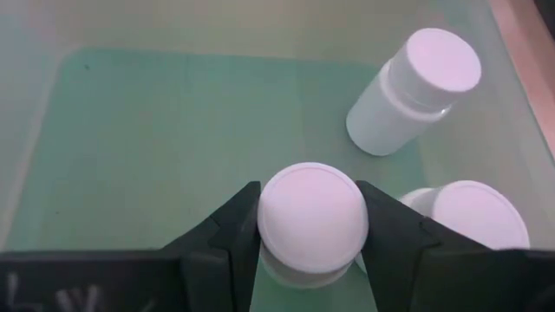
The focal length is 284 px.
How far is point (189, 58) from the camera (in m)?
0.186
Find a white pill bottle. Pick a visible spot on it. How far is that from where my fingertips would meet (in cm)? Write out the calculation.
Where the fingertips would meet: pixel (304, 205), depth: about 10.9 cm
White pill bottle: pixel (312, 219), depth: about 8.7 cm
Forward = object depth - fingertip depth = 8.7 - 10.9 = -2.2 cm
Right of the fingertips: about 0.0 cm
Down from the fingertips: about 0.1 cm
Distance = sqrt(forward^2 + right^2 + down^2) = sqrt((-2.2)^2 + 0.0^2 + 0.1^2) = 2.2 cm
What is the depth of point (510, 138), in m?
0.200
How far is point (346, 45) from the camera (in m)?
0.211
